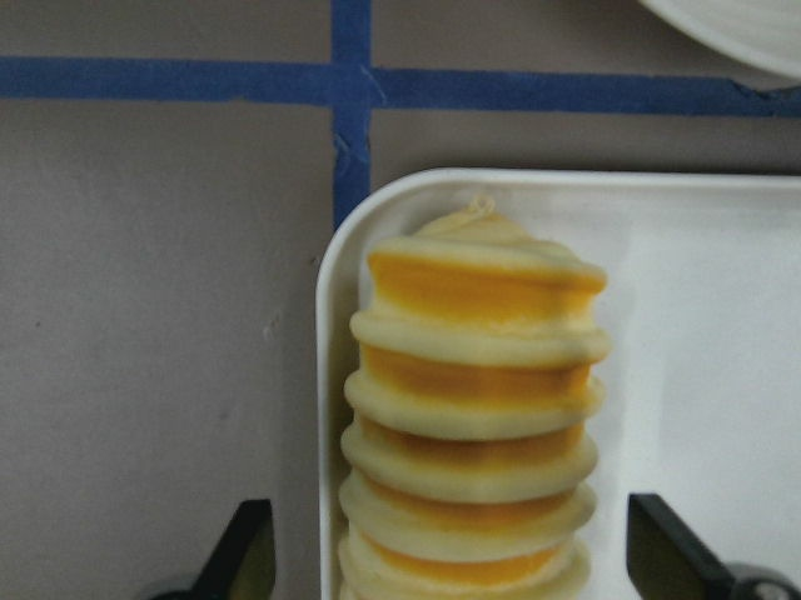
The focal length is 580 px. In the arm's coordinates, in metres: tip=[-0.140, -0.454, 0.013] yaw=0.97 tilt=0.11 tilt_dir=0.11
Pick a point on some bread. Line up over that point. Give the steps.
Bread: at (476, 400)
Going straight down, the gripper lands at: (445, 509)
Offset right in the image ≈ 0.004 m
Offset up in the image ≈ 0.040 m
Image right, in the arm's axes = (cos(yaw), sin(yaw)) = (cos(0.97), sin(0.97)) = (0.565, 0.825)
Image up, in the arm's axes = (-sin(yaw), cos(yaw)) = (-0.825, 0.565)
Move = offset right × image right + offset up × image up = 0.004 × (0.565, 0.825) + 0.040 × (-0.825, 0.565) = (-0.031, 0.026) m
Goal = tip + move = (-0.140, -0.454) + (-0.031, 0.026) = (-0.171, -0.428) m
Length of the move = √((-0.031)² + 0.026²) = 0.040 m
Lined up before moving (within 0.02 m)? 0.040 ≥ 0.02, so no
